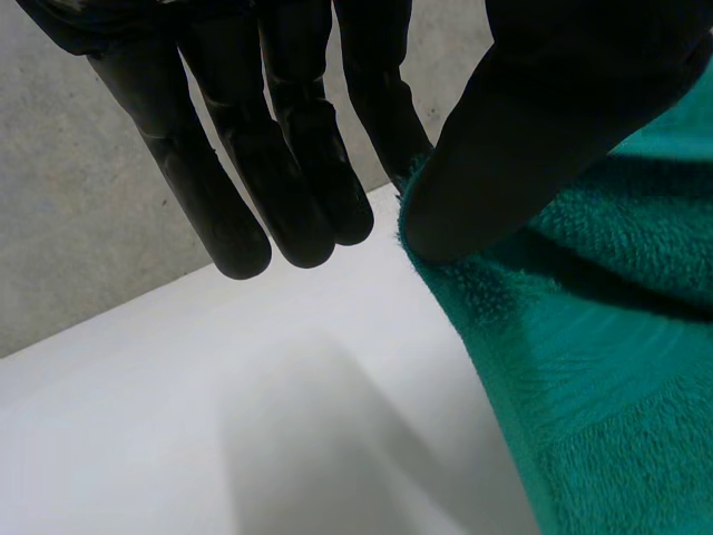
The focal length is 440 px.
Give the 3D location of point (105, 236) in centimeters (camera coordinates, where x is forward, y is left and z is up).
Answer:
(56.1, 32.6, 4.4)

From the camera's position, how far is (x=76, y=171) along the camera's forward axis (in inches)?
20.80

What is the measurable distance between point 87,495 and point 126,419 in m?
0.066

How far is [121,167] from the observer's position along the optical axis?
1.791ft

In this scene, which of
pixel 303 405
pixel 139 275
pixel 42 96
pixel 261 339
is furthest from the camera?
pixel 139 275

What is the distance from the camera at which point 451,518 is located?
6.98 inches

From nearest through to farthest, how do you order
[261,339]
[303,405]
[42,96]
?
[303,405] < [261,339] < [42,96]

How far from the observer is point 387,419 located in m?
0.238

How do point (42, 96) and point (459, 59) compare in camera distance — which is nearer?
point (42, 96)

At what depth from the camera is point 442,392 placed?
242 mm

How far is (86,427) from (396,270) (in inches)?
11.02

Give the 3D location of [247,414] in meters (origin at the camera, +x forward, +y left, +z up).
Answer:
(0.281, 0.071, -0.092)

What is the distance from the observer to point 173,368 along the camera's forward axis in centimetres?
37.2

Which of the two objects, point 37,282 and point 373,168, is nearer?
point 37,282

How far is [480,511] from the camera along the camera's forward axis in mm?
176

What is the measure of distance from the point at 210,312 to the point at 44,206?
267 mm

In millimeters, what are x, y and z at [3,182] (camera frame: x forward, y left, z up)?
(504, 411, 104)

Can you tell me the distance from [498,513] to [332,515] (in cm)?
7.2

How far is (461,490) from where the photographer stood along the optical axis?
18.7 centimetres

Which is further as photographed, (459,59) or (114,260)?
(459,59)

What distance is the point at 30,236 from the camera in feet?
1.737

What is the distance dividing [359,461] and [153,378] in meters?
0.229

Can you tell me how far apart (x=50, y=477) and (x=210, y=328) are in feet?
0.545
